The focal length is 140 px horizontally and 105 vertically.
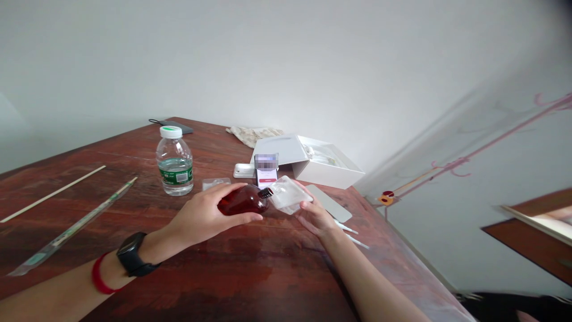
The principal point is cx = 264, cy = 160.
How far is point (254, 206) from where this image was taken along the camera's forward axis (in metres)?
0.240

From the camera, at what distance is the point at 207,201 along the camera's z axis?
215 mm

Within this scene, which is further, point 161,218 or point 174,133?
point 161,218

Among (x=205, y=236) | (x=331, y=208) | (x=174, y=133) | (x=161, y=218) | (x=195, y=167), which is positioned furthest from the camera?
(x=195, y=167)

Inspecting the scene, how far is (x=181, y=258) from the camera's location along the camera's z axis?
243 millimetres

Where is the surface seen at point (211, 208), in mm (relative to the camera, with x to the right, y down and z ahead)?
(-81, 98, 213)

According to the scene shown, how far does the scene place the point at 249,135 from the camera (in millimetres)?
752

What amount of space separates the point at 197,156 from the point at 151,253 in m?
0.417

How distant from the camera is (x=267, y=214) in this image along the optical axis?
1.188 feet

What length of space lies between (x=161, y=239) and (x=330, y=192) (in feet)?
1.682

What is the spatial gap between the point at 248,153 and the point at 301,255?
483 millimetres

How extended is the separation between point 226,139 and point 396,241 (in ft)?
2.592

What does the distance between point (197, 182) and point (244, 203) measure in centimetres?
22.8

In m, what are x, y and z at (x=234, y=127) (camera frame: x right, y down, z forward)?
(-0.170, -0.249, 0.801)

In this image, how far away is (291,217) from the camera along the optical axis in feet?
1.194

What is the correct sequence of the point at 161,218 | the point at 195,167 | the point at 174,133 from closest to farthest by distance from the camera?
1. the point at 174,133
2. the point at 161,218
3. the point at 195,167

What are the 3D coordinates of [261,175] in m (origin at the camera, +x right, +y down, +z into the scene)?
(-0.010, 0.063, 0.435)

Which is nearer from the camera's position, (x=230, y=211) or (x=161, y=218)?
(x=230, y=211)

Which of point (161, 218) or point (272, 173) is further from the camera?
point (272, 173)

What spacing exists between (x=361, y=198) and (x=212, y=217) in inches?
21.72

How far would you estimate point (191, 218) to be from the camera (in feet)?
0.658

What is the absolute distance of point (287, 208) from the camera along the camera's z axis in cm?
28.6

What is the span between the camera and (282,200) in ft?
0.842
